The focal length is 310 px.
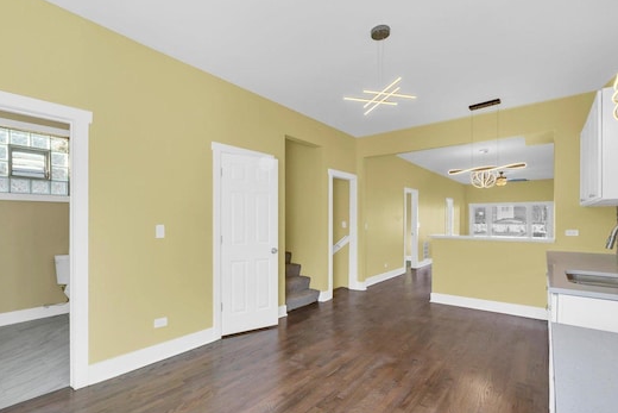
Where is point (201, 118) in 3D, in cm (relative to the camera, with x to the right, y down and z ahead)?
(-118, -96, 333)

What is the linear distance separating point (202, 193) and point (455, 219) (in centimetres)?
1040

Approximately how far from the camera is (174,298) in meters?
3.05

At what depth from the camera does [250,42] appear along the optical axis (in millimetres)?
2830

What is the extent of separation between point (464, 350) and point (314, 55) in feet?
11.1

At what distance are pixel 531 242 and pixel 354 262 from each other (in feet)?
9.01

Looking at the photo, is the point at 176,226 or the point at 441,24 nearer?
the point at 441,24

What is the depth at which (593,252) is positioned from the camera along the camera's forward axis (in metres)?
3.92

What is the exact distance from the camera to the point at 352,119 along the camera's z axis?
497cm

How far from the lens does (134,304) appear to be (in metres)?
2.74

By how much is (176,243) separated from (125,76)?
162 cm

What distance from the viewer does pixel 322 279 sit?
5243 mm

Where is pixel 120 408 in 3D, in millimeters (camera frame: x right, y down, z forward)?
(-1356, 1446, 2177)

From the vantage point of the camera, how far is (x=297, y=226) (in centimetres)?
544

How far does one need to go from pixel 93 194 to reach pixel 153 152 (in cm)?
65

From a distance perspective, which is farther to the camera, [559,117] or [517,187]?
[517,187]

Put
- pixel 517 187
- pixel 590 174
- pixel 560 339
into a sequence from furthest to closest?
pixel 517 187 → pixel 590 174 → pixel 560 339

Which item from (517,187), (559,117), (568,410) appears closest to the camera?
(568,410)

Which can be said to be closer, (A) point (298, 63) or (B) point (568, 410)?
(B) point (568, 410)

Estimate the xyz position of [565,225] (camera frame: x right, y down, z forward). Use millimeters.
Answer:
(3304, 243, 4154)

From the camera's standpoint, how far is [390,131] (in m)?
5.60

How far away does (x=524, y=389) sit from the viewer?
2552 mm

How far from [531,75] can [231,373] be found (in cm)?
439
